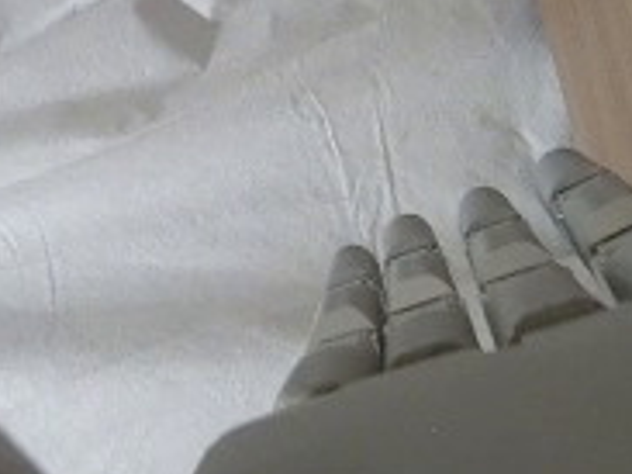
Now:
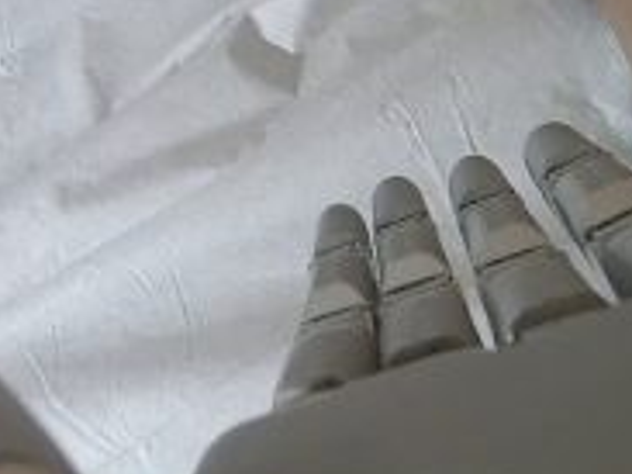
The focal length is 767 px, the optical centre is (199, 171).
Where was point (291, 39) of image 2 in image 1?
[209, 4]
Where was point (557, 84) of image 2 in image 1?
[486, 106]
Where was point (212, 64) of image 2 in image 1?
[116, 16]
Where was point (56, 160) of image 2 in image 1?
out of view
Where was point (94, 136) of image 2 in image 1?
out of view
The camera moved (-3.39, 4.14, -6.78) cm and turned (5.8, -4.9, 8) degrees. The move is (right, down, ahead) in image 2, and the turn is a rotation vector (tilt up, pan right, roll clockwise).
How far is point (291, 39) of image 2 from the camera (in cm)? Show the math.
Match in image 1: (209, 4)
Lens distortion: small, but non-square pixels can throw off triangulation
Depth by eye ≈ 63.8 cm
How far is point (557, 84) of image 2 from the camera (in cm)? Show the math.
Match in image 1: (486, 106)
Lens distortion: small, but non-square pixels can throw off triangulation
Depth by eye ≈ 58.6 cm
